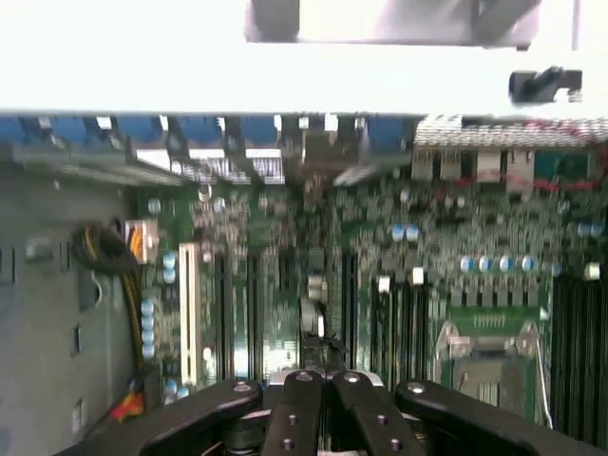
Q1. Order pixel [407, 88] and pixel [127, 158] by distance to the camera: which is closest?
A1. Pixel [407, 88]

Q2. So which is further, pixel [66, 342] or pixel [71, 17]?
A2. Pixel [71, 17]

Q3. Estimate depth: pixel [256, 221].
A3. Approx. 24.4 cm

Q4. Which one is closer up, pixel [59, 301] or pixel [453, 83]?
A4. Pixel [453, 83]

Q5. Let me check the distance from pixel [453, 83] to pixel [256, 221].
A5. Approx. 16.8 cm

